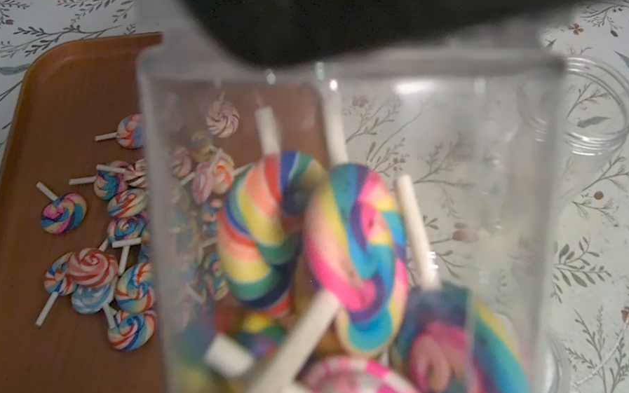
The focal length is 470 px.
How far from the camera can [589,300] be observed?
30.9cm

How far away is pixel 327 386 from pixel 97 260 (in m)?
0.279

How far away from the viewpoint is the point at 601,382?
289mm

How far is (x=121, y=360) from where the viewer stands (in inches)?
11.49

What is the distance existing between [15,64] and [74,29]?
0.052m

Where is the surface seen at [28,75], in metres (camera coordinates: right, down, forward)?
(-0.219, -0.089, 0.368)

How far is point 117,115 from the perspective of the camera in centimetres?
36.3

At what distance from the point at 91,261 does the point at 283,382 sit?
0.911ft

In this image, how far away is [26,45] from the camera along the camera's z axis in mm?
399

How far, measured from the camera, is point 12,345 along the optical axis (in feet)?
0.965

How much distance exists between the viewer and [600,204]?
337 mm

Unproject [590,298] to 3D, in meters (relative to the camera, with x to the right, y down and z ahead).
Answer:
(0.179, 0.060, 0.310)

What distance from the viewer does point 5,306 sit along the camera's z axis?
30.4 cm

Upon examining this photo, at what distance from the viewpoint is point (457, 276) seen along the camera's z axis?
68 millimetres

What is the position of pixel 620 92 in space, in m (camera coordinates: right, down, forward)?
(0.265, -0.084, 0.383)

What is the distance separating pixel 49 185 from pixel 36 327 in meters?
0.088
